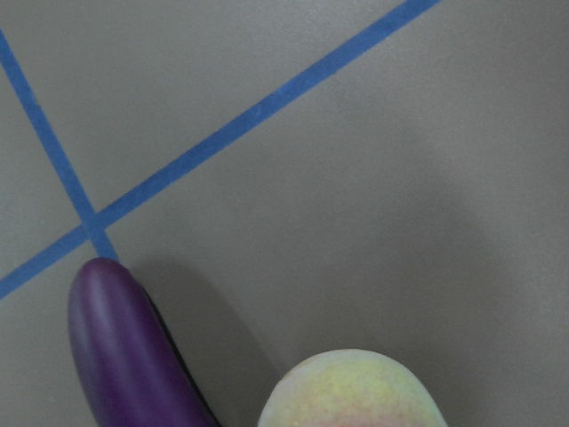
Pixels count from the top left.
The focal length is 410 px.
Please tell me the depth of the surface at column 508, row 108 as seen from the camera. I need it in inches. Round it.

Looks like 7 inches.

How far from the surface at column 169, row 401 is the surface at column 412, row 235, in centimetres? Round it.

13 centimetres or so.

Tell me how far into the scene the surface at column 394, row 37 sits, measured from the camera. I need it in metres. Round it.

0.20 metres, roughly.

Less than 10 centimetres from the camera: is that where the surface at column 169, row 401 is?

no

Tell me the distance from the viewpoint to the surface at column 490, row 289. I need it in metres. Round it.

0.18 metres, roughly.

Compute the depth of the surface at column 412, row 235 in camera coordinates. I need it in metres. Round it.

0.19 metres, roughly.

